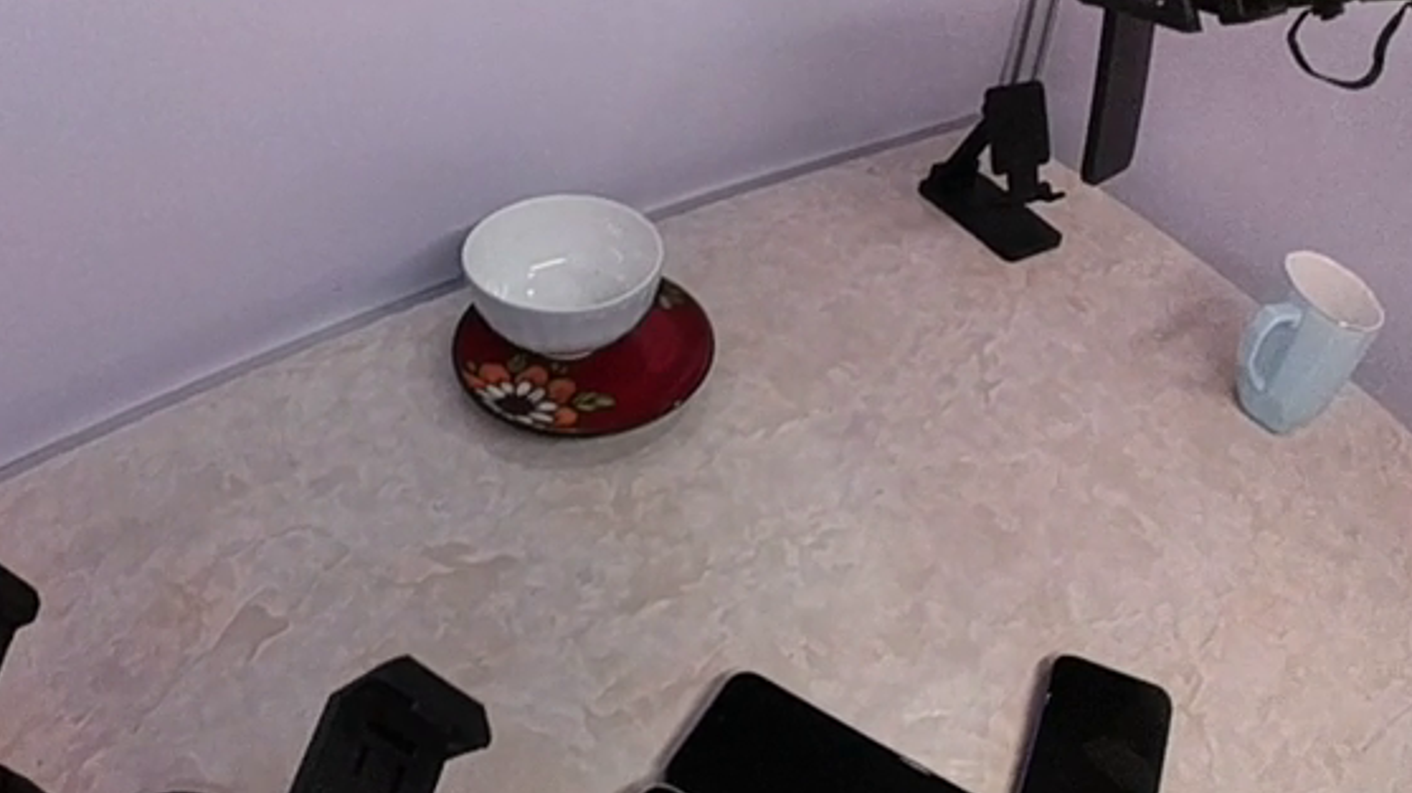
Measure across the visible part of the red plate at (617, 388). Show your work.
Physical size ≈ 15.2 cm
Opposite edges: (462, 382), (713, 346)
Apparent size = √((713 - 462)² + (382 - 346)²) = 254 px
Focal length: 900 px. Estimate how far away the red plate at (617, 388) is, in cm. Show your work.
Depth = focal length × physical size / apparent size = 900 × 15.2 / 254 = 53.9 cm
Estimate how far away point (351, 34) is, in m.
0.48
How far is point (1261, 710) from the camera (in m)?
0.39
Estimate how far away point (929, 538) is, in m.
0.47
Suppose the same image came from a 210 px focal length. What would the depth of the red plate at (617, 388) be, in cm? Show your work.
Depth = focal length × physical size / apparent size = 210 × 15.2 / 254 = 12.6 cm
